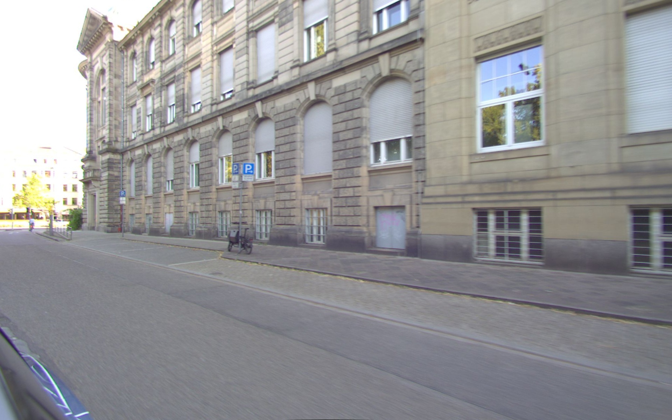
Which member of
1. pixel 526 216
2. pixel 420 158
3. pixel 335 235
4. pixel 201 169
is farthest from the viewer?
pixel 201 169

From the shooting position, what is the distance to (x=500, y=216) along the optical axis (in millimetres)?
9310

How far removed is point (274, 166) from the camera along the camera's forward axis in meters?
16.5

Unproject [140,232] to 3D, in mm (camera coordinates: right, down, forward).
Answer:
(-14230, 1709, 26182)

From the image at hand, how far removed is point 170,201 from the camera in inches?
930

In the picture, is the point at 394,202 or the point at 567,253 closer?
the point at 567,253

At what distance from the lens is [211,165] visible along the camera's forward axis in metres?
19.5

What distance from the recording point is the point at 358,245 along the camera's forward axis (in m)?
12.3

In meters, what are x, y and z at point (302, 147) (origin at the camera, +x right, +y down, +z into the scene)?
(-1.22, -2.55, 14.86)

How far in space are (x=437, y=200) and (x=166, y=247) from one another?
1406 cm

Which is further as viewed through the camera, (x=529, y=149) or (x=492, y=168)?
(x=492, y=168)

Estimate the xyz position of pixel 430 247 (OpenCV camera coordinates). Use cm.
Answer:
(295, 110, 1030)

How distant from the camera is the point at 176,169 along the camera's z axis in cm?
2229

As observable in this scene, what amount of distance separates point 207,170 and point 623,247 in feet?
59.9

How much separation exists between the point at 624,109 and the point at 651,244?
3048 millimetres

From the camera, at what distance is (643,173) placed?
7.28 metres

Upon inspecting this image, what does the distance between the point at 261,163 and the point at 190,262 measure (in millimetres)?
6979

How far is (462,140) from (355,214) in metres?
4.43

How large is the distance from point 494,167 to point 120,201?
80.7ft

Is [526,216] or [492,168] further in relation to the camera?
[492,168]

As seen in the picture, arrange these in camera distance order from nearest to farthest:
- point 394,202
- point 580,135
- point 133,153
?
point 580,135 → point 394,202 → point 133,153

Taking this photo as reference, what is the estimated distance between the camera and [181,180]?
2194 centimetres

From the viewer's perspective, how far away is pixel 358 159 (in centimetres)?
1244
